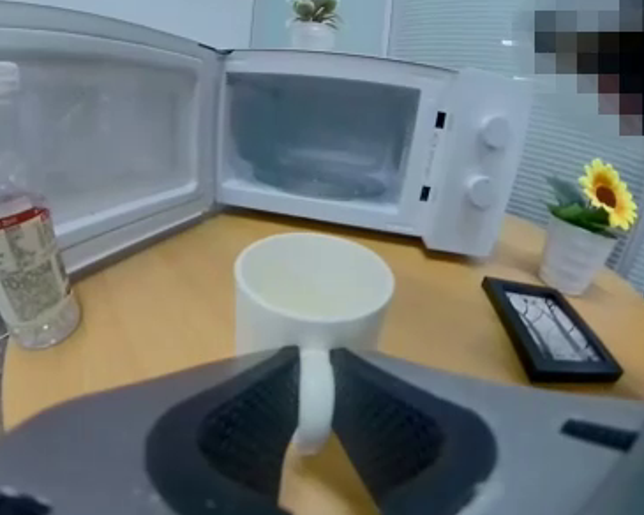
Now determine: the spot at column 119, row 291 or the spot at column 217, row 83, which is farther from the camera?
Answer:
The spot at column 217, row 83.
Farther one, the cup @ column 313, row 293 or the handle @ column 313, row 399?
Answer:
The cup.
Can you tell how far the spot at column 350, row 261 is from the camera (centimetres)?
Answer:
15 centimetres.
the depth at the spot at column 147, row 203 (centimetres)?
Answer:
28 centimetres.
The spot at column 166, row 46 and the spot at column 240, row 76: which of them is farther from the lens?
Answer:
The spot at column 240, row 76.
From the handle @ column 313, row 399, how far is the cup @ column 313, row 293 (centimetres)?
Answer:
6 centimetres.
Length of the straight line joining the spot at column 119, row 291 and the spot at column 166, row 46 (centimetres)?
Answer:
27 centimetres.
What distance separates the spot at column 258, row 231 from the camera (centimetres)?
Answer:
38 centimetres.
